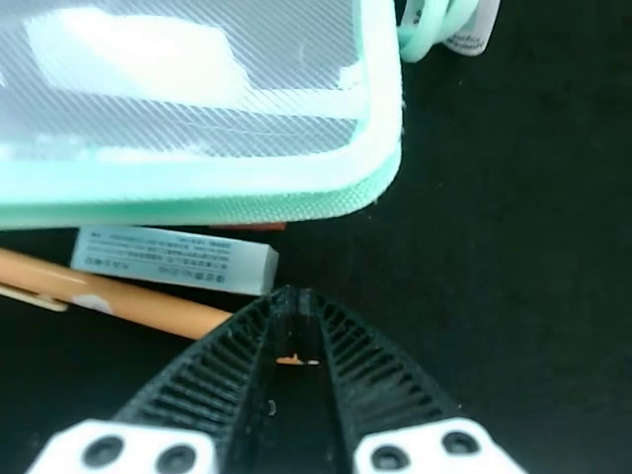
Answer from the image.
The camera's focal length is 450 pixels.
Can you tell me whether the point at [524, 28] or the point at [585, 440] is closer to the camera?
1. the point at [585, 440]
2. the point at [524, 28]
1. the point at [585, 440]
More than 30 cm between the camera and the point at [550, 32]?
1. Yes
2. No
2. No
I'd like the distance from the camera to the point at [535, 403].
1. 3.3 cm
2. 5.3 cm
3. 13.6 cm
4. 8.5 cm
3. 13.6 cm
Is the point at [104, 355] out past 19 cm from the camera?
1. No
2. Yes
1. No
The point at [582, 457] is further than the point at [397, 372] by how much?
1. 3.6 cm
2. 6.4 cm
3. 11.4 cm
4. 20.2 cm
1. 3.6 cm
